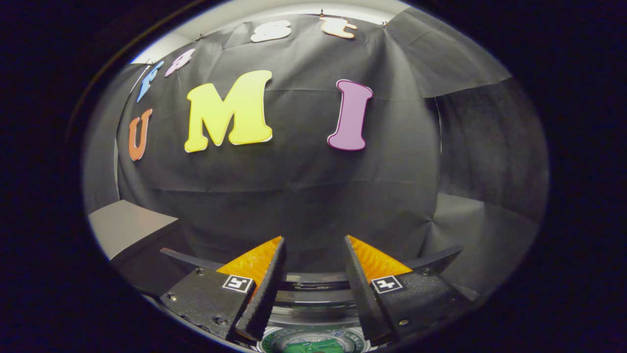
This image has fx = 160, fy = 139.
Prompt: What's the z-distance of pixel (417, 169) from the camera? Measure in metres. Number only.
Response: 0.465

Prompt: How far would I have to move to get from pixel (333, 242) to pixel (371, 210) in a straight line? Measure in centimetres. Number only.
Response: 20.3

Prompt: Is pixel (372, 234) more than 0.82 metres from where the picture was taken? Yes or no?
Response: No.

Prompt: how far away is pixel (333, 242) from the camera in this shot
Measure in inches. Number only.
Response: 22.0

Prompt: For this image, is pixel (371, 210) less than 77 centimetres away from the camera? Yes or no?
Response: Yes.

